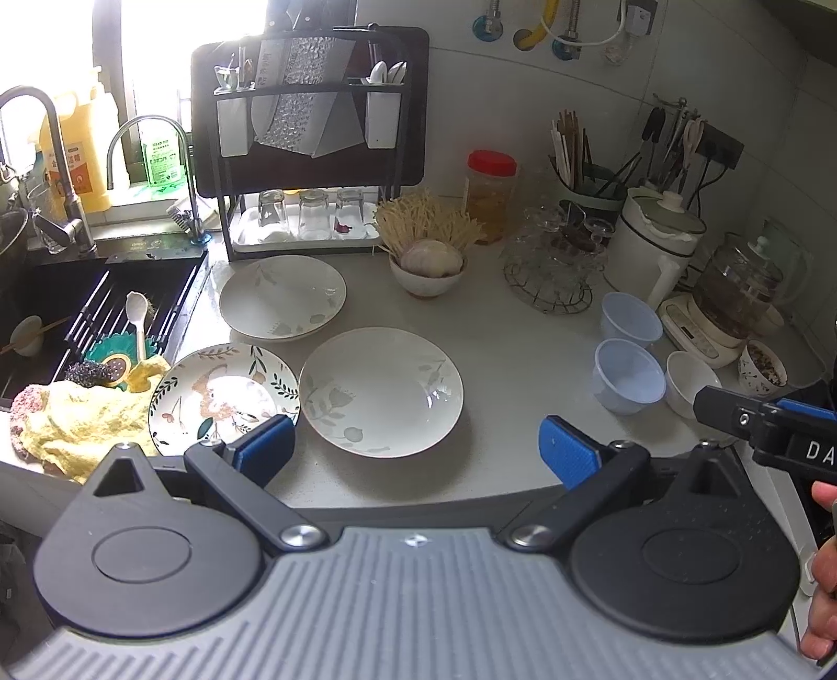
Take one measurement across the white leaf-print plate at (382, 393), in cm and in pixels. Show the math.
Physical size ≈ 18.5 cm
Edges: (300, 392), (463, 392)
Size in pixels = 463 - 300 = 163 px
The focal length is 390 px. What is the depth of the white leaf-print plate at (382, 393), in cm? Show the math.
Distance from the camera = focal length × physical size / size in pixels = 390 × 18.5 / 163 = 44.3 cm
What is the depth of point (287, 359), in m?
0.488
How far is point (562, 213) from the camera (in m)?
0.629
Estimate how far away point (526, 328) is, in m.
0.591
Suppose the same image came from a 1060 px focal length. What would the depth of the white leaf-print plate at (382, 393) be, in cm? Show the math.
Distance from the camera = focal length × physical size / size in pixels = 1060 × 18.5 / 163 = 120.3 cm
